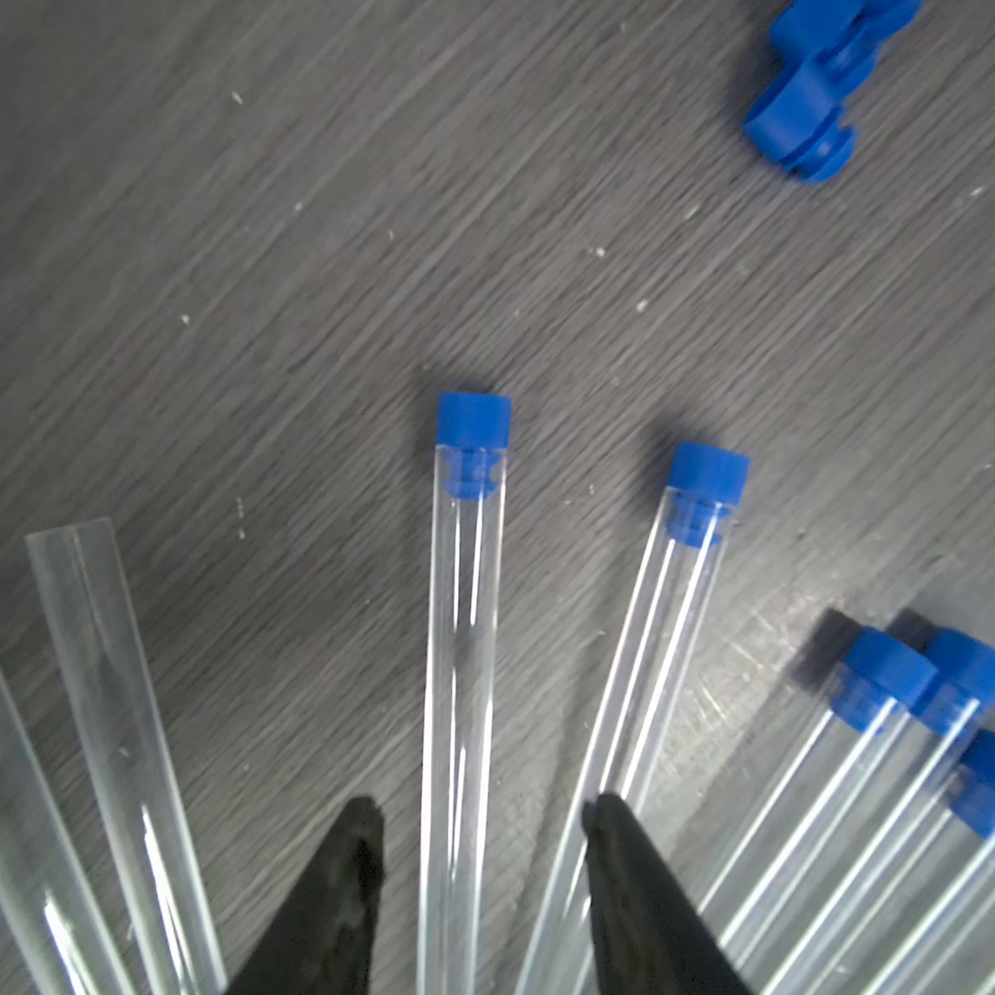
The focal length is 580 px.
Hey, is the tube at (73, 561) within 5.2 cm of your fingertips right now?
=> No
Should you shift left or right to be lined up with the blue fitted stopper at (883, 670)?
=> Confirmed: right.
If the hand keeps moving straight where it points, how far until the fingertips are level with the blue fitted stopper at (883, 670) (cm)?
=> 3.6 cm in the pointing direction.
